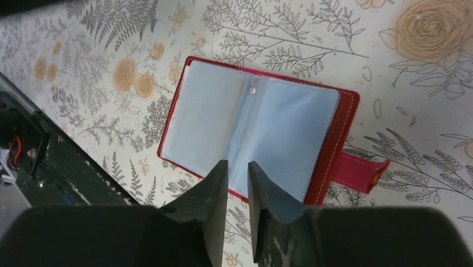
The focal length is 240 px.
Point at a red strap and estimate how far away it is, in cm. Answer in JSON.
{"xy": [358, 172], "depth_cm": 15.3}
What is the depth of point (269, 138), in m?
0.183
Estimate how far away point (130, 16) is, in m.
0.287
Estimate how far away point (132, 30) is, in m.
0.283
